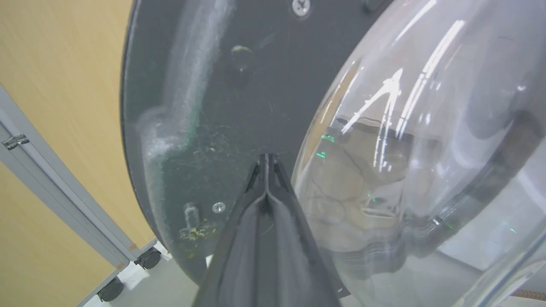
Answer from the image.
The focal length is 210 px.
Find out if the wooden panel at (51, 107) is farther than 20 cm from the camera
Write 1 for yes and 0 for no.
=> 1
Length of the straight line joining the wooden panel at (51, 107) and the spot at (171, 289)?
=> 56.1 cm
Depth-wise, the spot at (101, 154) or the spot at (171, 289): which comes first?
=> The spot at (101, 154)
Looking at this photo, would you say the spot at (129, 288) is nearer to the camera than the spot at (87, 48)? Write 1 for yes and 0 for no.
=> 0
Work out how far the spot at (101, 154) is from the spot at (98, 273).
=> 34.6 cm
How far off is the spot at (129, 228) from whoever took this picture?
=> 56.2 cm
